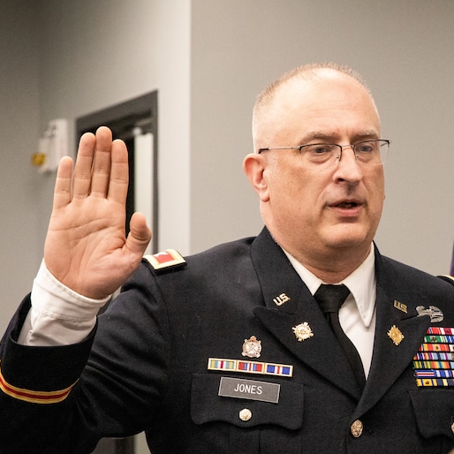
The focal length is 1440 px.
Say the depth of the man in dark blue dress uniform @ (248, 361).

~1.82 m

The eyeglasses: how long?

~0.17 m

What's the depth of the eyeglasses in this frame?

~1.92 m

